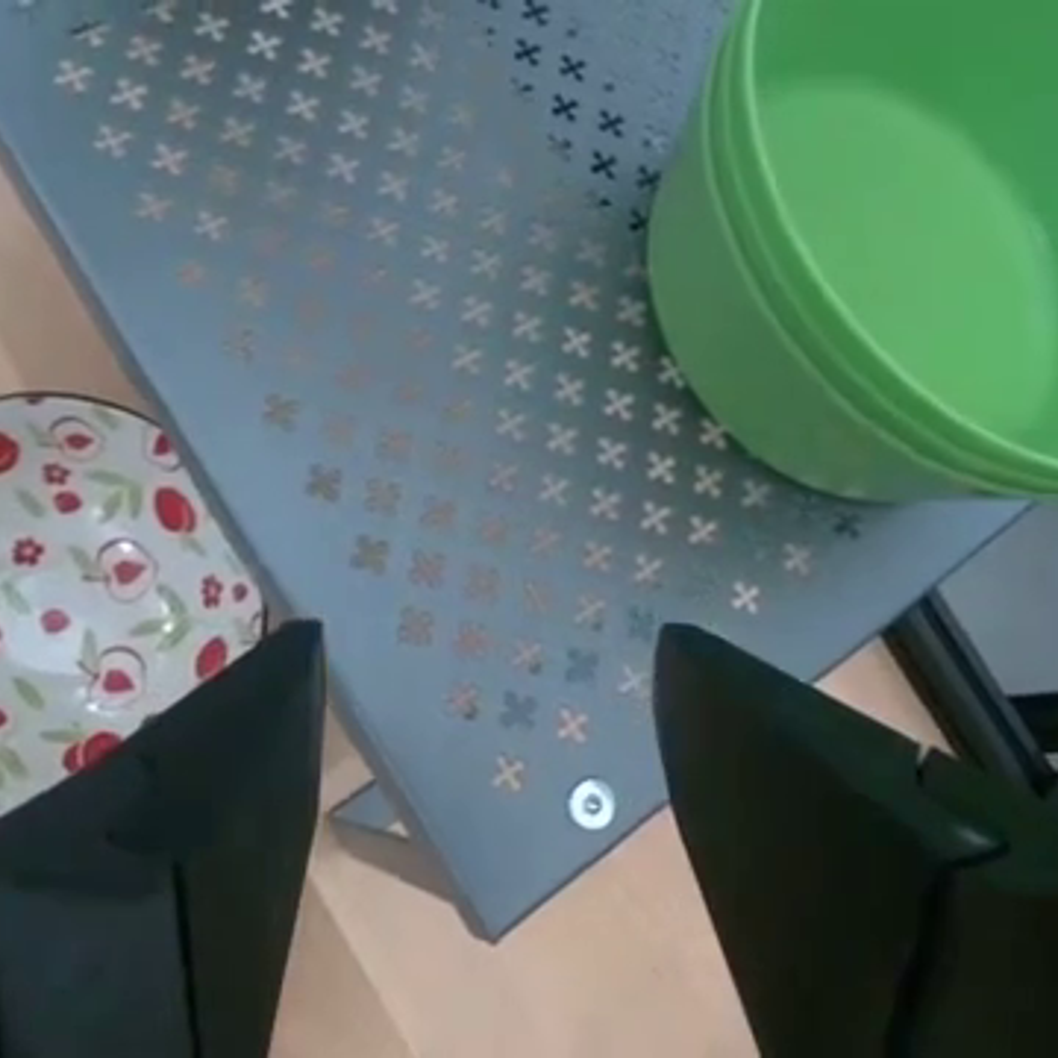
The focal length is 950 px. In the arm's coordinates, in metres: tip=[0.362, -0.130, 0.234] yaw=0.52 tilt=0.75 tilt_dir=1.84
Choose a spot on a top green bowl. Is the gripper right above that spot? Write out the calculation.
Top green bowl: at (1041, 207)
Going straight down, the gripper lands at: (370, 764)
Gap right in the picture ≈ 0.148 m
Gap up in the picture ≈ 0.124 m
Picture right, in the arm's axes = (cos(yaw), sin(yaw)) = (cos(0.52), sin(0.52)) = (0.868, 0.497)
Picture up, in the arm's axes = (-sin(yaw), cos(yaw)) = (-0.497, 0.868)
Move = gap right × picture right + gap up × picture up = 0.148 × (0.868, 0.497) + 0.124 × (-0.497, 0.868) = (0.067, 0.181) m
New position = tip + move = (0.362, -0.130) + (0.067, 0.181) = (0.429, 0.051) m
Length of the move = √(0.067² + 0.181²) = 0.193 m
Lined up (within 0.02 m)? 0.193 ≥ 0.02, so no
